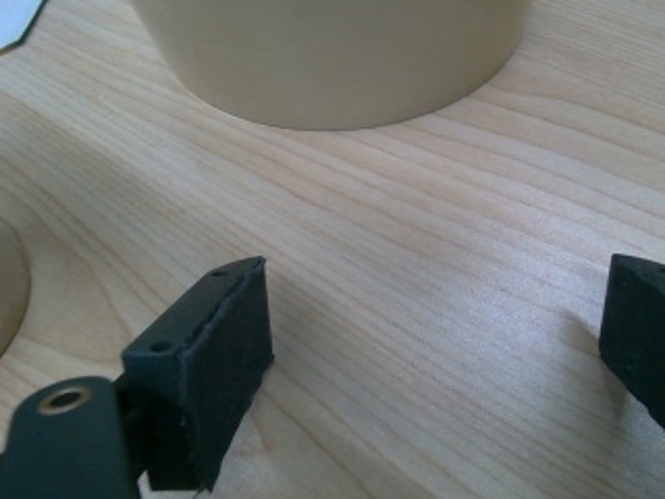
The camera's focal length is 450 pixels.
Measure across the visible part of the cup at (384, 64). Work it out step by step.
Physical size ≈ 10.3 cm
Edges: (169, 64), (503, 64)
Apparent size = 503 - 169 = 334 px
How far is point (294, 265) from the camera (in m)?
0.114
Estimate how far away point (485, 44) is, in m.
0.129
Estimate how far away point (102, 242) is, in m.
0.117
